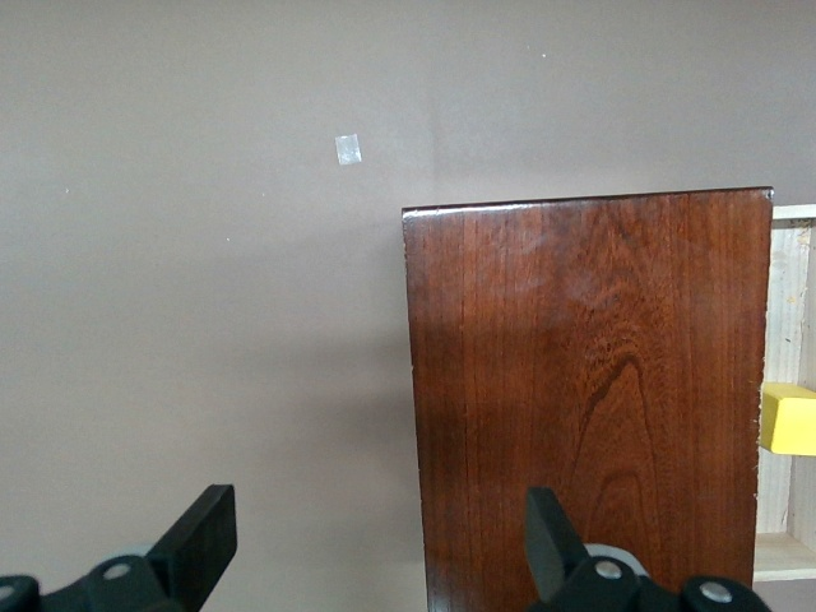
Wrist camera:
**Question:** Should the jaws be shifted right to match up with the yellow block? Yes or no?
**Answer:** yes

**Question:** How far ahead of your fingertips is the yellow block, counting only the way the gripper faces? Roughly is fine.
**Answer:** 9 inches

